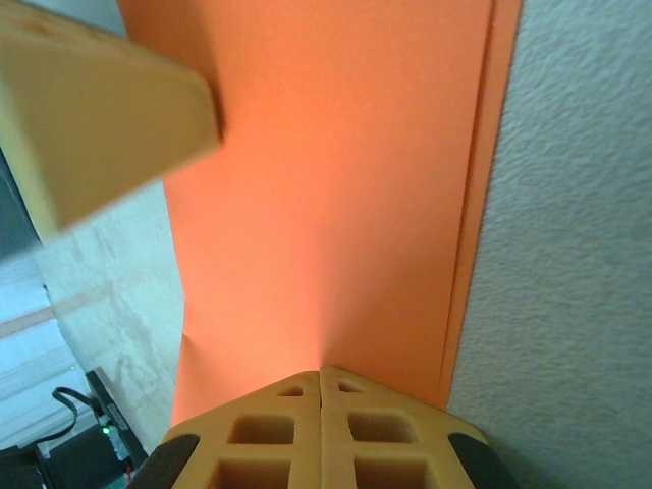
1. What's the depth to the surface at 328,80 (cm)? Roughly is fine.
About 6 cm from the camera.
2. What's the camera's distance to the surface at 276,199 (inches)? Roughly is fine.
The depth is 3 in.
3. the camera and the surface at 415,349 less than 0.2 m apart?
yes
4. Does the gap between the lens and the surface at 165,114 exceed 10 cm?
no
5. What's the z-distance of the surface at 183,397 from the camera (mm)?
Depth: 176 mm.
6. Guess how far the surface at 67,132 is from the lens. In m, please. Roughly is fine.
The surface at 67,132 sits about 0.06 m away.
